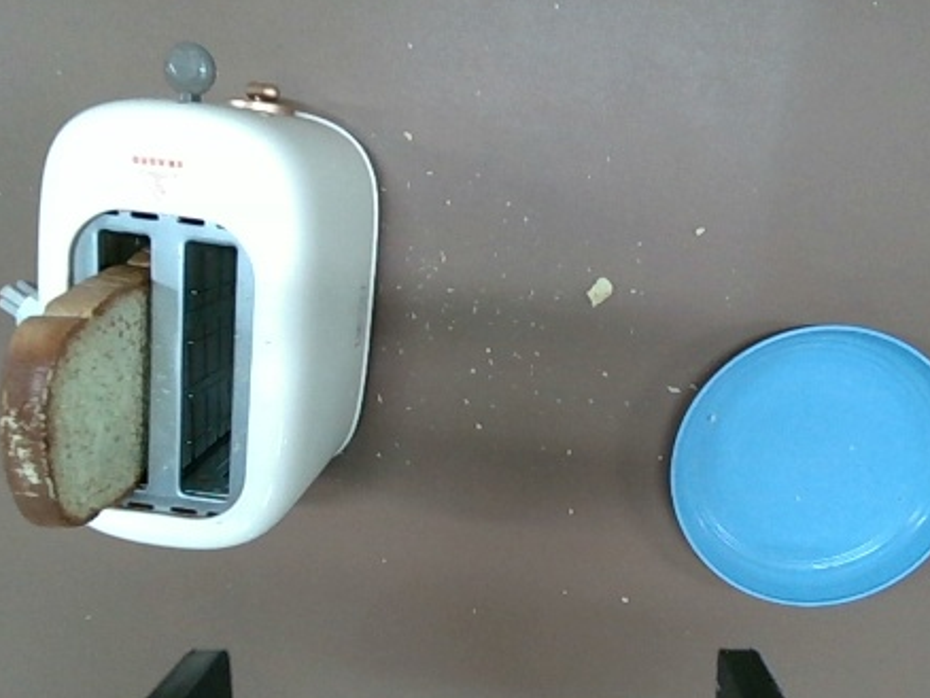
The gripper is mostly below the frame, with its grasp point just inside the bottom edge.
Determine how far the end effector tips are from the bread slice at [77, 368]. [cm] 25.9 centimeters
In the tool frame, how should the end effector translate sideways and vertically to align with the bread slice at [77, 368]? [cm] Left by 17.9 centimeters / up by 4.2 centimeters
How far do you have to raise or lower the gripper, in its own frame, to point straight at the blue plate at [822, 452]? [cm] Down by 3.7 centimeters
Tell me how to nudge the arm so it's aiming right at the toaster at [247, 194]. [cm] Left by 11.8 centimeters / up by 11.8 centimeters
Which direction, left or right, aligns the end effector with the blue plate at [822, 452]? Right
